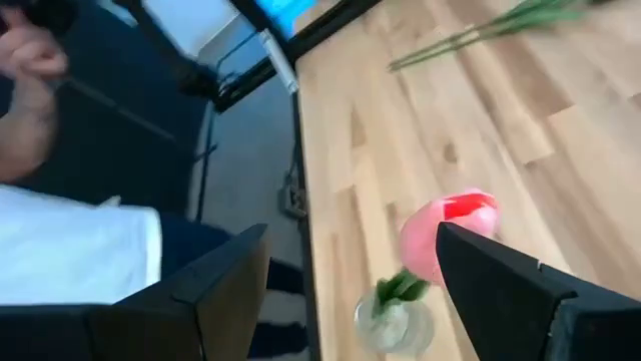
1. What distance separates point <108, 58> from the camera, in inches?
94.3
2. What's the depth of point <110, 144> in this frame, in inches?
84.7
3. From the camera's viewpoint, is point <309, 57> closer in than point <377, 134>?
no
